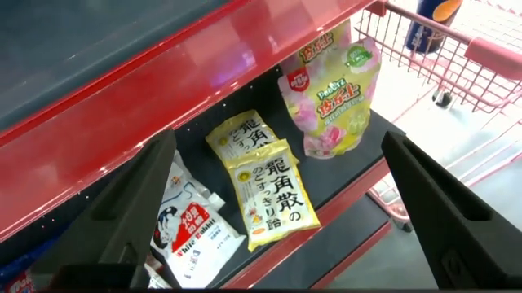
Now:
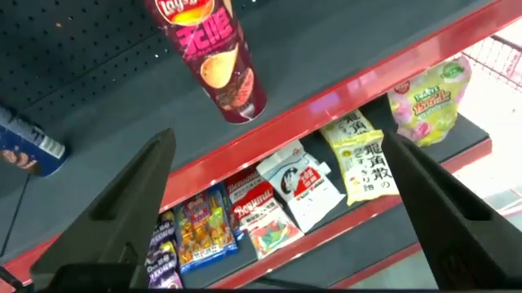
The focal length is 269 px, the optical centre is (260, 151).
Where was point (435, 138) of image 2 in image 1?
[348, 145]
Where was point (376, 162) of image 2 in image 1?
[281, 185]
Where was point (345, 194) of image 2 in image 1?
[245, 237]
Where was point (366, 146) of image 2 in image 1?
[268, 164]
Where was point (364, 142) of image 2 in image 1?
[266, 158]
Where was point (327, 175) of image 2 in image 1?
[219, 211]
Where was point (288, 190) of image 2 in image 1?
[164, 243]
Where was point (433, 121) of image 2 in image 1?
[344, 124]
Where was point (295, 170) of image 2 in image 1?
[174, 210]
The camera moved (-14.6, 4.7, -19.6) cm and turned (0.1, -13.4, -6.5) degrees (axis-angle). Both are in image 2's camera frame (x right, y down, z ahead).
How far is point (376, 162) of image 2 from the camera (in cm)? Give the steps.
In image 1: (281, 185)
Lens distortion: small
With the camera's turn undone = (281, 185) rotated by (-0.1, 13.4, 6.5) degrees = (342, 193)
Shift in x = 342 - 376 = -34 px
Pixels from centre = 342 - 260 = 82 px
Depth = (focal length × move right - pixels from centre × move ahead) / shift = (269 × (-14.6) - 82 × (-19.6)) / (-34) = (-3927.4 - (-1607.2)) / (-34) = -2320.2 / (-34) = 68.2 cm
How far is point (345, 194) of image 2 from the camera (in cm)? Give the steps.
In image 1: (245, 237)
Lens distortion: small
With the camera's turn undone = (245, 237) rotated by (-0.1, 13.4, 6.5) degrees = (298, 240)
Shift in x = 298 - 345 = -47 px
Pixels from centre = 298 - 260 = 38 px
Depth = (focal length × move right - pixels from centre × move ahead) / shift = (269 × (-14.6) - 38 × (-19.6)) / (-47) = (-3927.4 - (-744.8)) / (-47) = -3182.6 / (-47) = 67.7 cm
